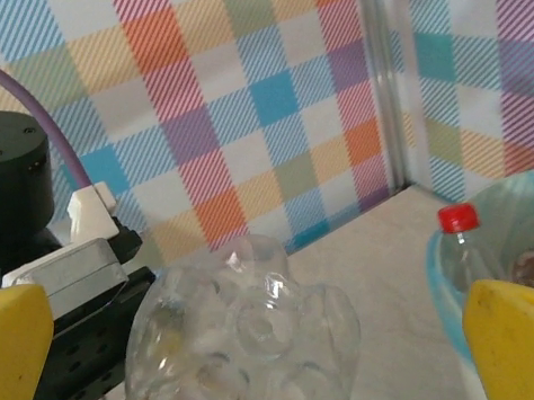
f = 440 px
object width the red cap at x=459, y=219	2.9 cm.
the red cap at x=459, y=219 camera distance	36.0 cm.
